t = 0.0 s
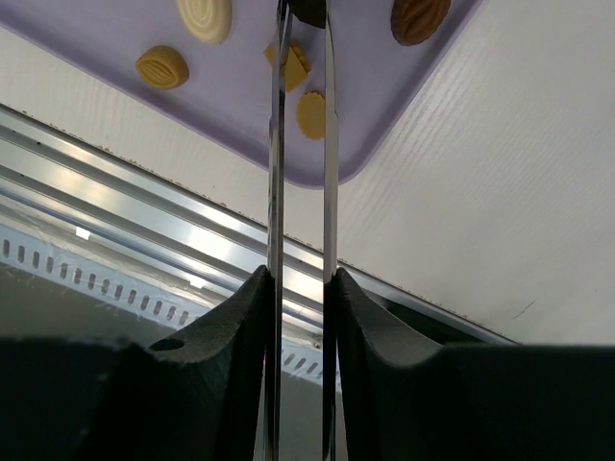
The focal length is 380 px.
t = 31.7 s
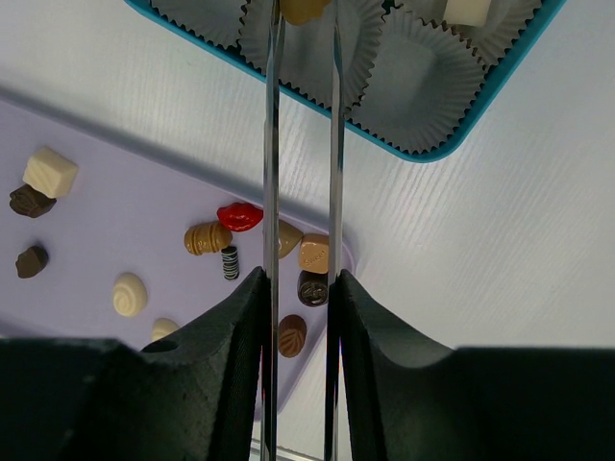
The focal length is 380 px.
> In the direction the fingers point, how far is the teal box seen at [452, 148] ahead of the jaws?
6.4 cm
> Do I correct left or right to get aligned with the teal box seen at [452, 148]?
right
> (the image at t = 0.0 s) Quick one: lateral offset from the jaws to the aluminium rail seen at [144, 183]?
left 10.8 cm
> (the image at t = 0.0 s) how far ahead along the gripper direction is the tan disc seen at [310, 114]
9.6 cm
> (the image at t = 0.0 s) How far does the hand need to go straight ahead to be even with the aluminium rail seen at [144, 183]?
10.3 cm
